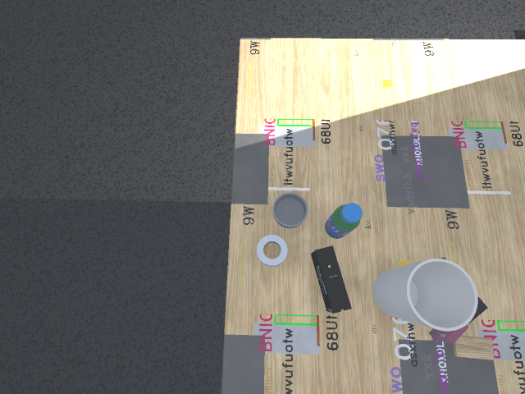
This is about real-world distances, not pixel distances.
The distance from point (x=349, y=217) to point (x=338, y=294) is 12.8 cm.
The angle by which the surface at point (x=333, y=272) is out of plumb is 90 deg.
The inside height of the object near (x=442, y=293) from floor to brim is 15.8 cm.
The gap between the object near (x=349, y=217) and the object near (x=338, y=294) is 2.6 cm.
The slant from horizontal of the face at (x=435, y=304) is 88 deg.
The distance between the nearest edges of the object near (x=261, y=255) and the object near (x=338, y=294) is 4.4 cm.
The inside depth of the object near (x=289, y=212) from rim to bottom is 2.3 cm.
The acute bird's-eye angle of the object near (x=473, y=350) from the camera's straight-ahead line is 81 deg.
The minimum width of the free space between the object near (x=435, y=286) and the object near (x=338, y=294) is 5.5 cm.
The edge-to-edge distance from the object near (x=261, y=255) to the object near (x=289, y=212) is 2.1 cm.
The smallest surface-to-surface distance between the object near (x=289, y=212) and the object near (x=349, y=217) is 3.8 cm.
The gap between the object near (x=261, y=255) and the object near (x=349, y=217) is 8.1 cm.
